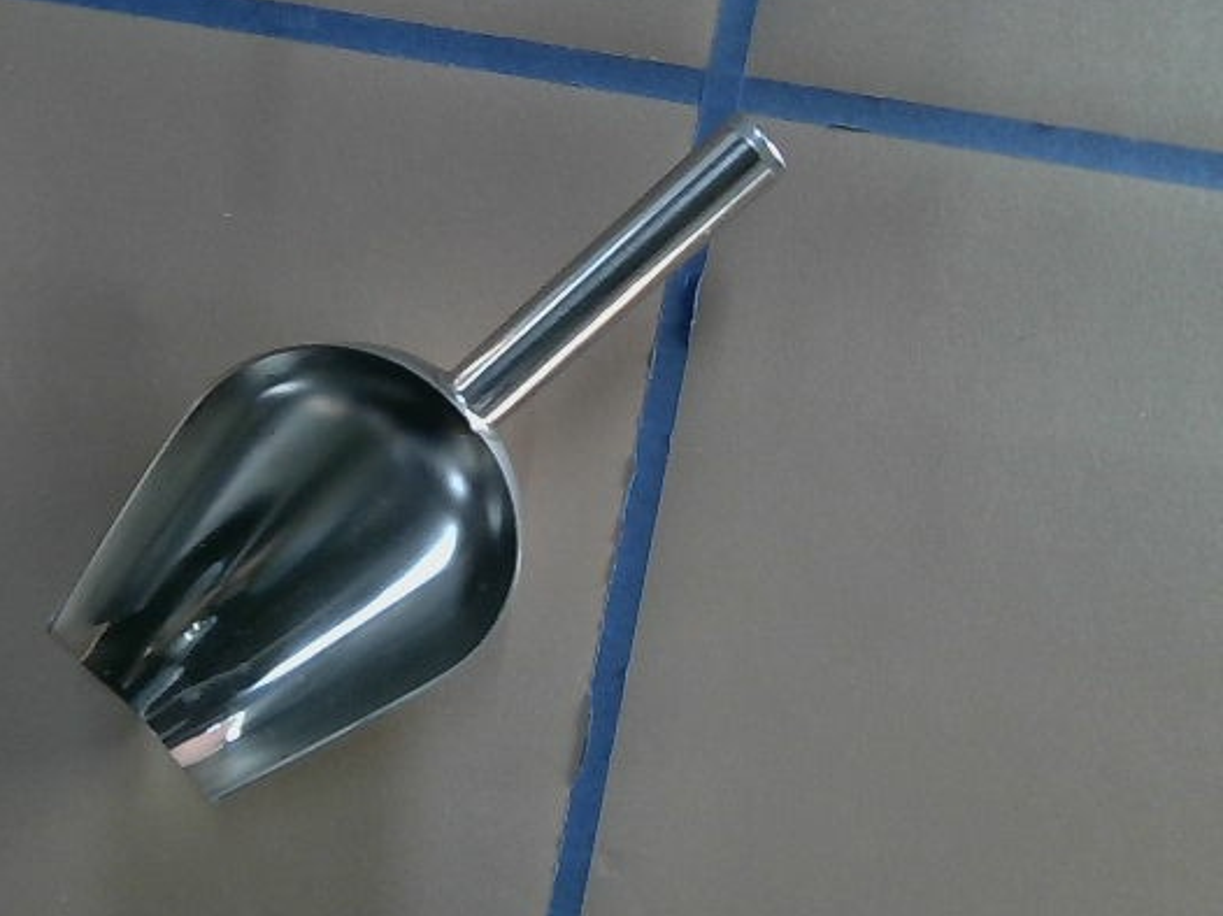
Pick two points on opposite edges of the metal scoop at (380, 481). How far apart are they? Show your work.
True size ≈ 23.9 cm
Edges: (137, 711), (757, 128)
Size in the image = √((757 - 137)² + (711 - 128)²) = 851 px
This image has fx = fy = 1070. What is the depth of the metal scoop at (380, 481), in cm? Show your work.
Distance from the camera = focal length × true size / size in the image = 1070 × 23.9 / 851 = 30.1 cm
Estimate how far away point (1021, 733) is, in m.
0.32
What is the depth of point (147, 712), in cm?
32.5
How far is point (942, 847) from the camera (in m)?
0.32
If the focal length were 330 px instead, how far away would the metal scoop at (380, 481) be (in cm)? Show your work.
Distance from the camera = focal length × true size / size in the image = 330 × 23.9 / 851 = 9.3 cm
